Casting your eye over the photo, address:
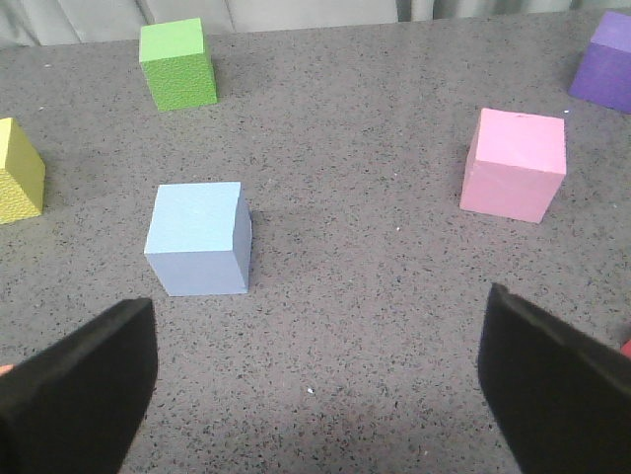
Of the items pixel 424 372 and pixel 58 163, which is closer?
pixel 424 372

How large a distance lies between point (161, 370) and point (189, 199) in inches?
4.69

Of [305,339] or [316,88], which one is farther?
[316,88]

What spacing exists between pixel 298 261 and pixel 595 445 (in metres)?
0.32

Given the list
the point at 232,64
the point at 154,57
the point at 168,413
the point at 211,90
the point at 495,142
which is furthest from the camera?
the point at 232,64

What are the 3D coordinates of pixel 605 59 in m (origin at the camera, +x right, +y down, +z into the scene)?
(0.262, -0.140, 0.441)

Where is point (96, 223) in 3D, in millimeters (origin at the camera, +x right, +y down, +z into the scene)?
(-189, 7, 417)

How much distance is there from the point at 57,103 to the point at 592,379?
571 millimetres

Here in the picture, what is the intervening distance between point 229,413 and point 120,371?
250mm

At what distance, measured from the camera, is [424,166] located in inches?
17.21

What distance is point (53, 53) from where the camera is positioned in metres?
0.58

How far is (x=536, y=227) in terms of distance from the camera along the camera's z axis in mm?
389

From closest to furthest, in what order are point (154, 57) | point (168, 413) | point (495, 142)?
1. point (168, 413)
2. point (495, 142)
3. point (154, 57)

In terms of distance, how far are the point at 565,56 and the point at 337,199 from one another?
1.024ft

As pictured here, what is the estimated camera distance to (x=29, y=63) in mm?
573

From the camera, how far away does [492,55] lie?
0.53m

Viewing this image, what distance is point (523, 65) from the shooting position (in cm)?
51.8

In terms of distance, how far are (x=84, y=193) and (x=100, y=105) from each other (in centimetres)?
12.5

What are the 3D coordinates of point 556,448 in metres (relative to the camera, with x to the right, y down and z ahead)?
(0.039, 0.037, 0.078)

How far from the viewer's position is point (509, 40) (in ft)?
1.80

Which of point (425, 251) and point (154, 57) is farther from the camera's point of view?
point (154, 57)

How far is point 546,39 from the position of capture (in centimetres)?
54.4

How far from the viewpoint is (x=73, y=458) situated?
2.85 inches
